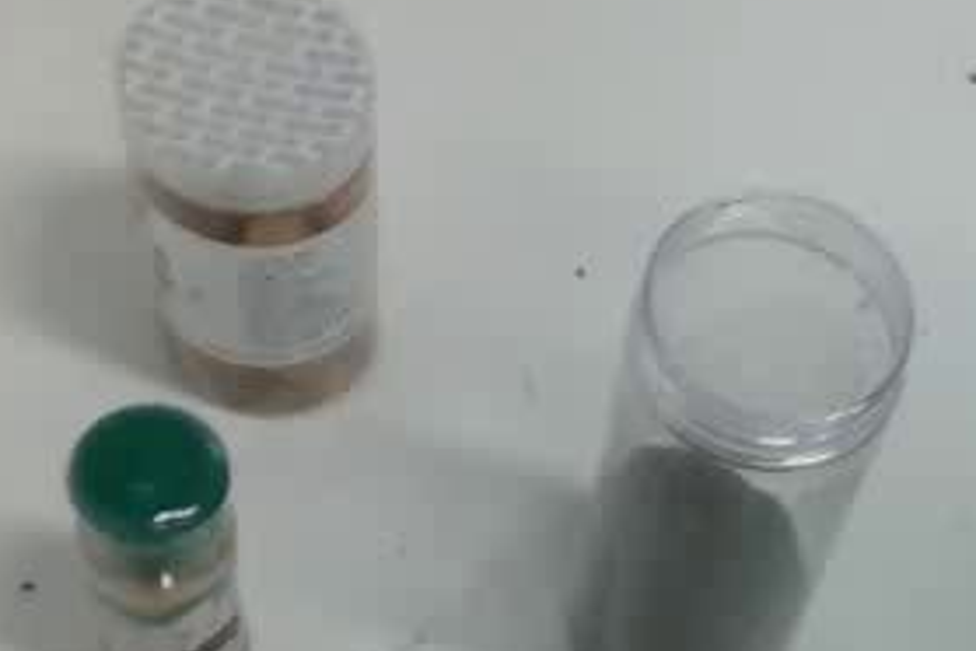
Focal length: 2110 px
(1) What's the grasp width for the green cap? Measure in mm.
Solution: 36 millimetres
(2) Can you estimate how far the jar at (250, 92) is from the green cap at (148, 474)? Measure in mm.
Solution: 105 millimetres
